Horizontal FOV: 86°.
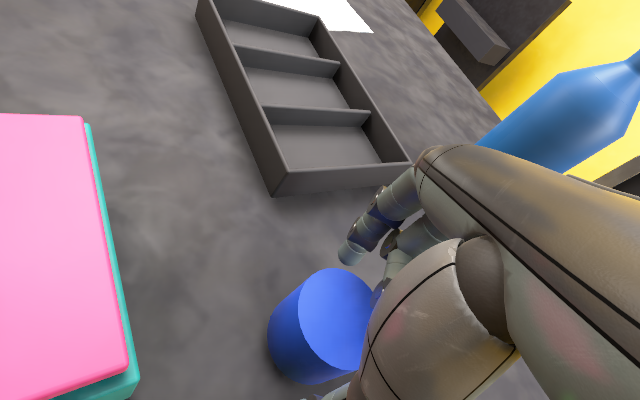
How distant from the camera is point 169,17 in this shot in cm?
32.3

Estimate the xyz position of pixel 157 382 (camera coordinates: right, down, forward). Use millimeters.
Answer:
(-78, 88, 165)

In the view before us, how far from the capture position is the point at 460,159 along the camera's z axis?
0.371 feet

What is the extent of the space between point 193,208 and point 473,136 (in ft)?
1.42

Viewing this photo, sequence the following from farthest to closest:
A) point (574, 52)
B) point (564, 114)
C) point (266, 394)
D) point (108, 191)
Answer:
point (574, 52) → point (564, 114) → point (108, 191) → point (266, 394)

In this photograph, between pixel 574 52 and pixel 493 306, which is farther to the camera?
pixel 574 52

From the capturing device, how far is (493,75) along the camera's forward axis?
5.813ft

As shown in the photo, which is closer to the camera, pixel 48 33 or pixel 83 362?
pixel 83 362

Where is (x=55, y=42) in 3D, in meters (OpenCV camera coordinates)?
(-0.190, -0.113, 0.246)

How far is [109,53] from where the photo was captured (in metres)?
0.26

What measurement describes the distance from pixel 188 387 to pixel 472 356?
146 mm

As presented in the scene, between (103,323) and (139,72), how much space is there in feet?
0.70

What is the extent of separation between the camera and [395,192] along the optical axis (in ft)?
0.54

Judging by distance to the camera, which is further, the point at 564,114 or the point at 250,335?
the point at 564,114

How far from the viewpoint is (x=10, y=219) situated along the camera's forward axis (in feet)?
0.42

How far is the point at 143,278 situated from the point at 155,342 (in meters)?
0.04

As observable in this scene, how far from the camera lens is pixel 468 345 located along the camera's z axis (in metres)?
0.08

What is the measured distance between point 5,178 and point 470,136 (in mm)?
512

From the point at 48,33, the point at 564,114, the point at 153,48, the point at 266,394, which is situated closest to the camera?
the point at 266,394

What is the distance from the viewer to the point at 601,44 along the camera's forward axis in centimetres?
160.4

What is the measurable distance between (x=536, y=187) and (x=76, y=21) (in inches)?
13.08

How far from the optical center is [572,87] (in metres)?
0.27

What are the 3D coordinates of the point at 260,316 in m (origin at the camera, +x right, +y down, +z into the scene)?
(-0.036, 0.070, 0.207)
